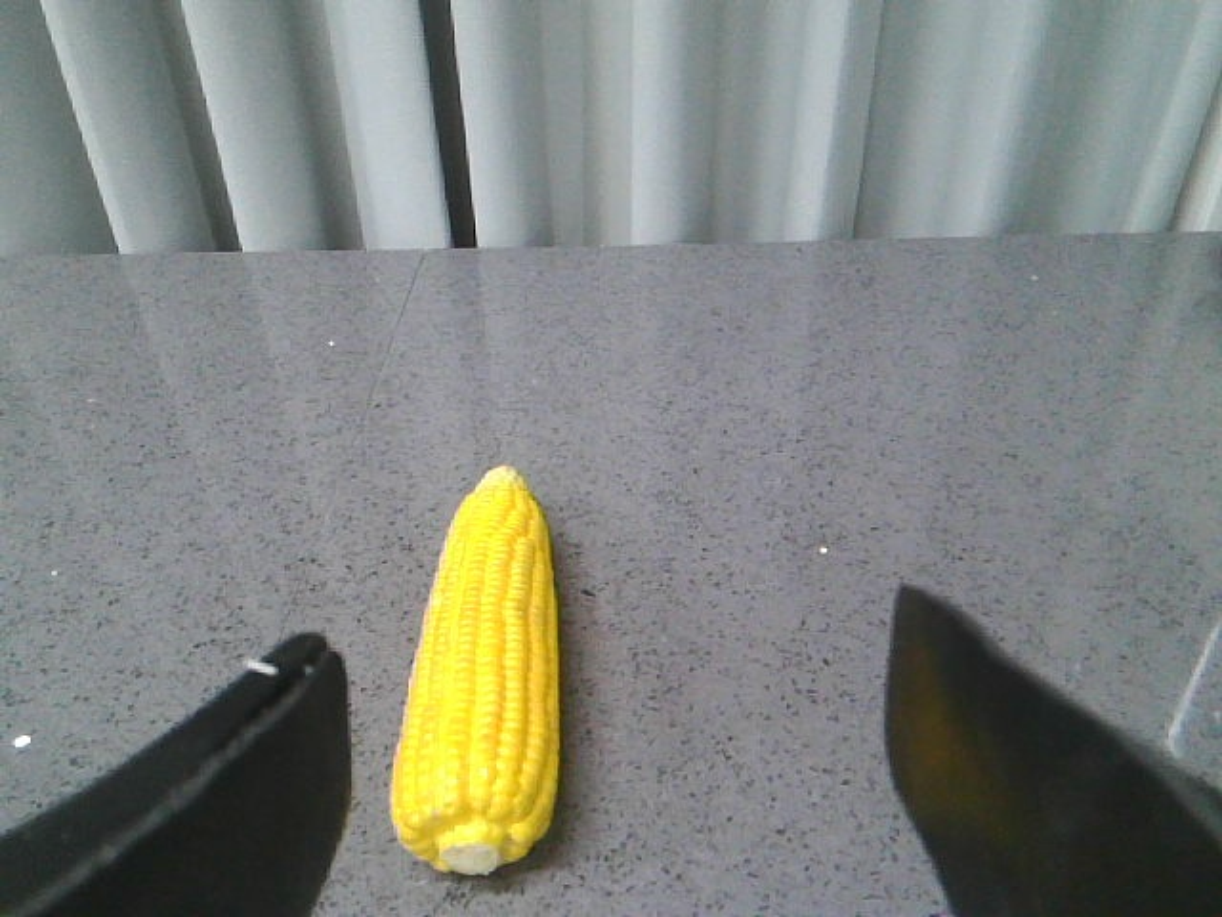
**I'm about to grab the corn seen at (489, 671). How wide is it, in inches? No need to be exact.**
2 in wide.

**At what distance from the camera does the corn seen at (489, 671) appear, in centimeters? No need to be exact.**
About 30 cm.

